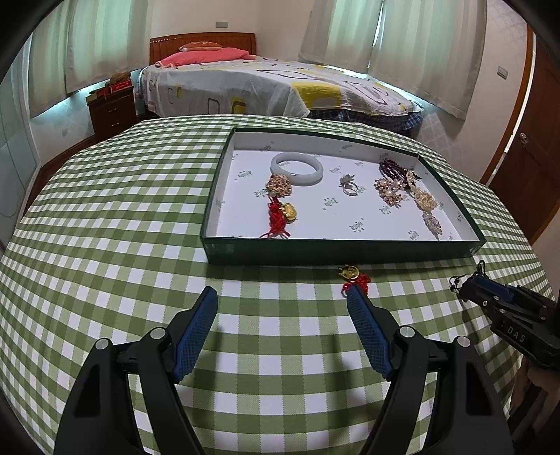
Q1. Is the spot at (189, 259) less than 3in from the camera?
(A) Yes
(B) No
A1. (B) No

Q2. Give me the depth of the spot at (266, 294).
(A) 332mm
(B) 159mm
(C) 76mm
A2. (B) 159mm

